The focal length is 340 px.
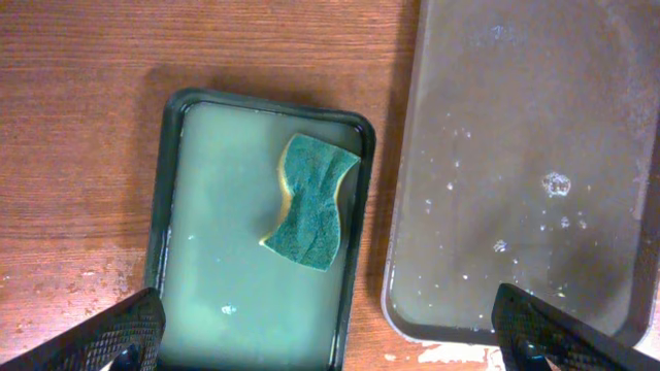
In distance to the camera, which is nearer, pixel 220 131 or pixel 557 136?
pixel 220 131

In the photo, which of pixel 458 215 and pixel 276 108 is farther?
pixel 458 215

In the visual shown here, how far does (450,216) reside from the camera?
1.166 ft

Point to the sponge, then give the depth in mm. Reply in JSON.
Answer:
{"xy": [309, 201], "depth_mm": 314}

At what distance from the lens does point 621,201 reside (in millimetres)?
373

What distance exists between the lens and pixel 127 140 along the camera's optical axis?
0.324 m

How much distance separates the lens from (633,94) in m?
0.372

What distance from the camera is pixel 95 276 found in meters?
0.323

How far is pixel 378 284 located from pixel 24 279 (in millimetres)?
345

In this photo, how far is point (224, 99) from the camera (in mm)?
307

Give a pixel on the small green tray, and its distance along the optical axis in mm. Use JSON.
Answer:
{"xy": [166, 204], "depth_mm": 315}

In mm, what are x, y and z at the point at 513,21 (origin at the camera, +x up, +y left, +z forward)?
(178, -196, 357)

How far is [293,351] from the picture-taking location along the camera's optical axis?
334 mm

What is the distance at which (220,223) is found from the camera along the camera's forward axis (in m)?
0.327

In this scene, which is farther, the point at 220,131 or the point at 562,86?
the point at 562,86

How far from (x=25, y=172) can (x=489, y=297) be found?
48.4cm

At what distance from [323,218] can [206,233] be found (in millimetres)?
115

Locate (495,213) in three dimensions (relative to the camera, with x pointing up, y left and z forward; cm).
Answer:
(-3.0, -17.7, 36.0)

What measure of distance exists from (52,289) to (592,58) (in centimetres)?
61.0
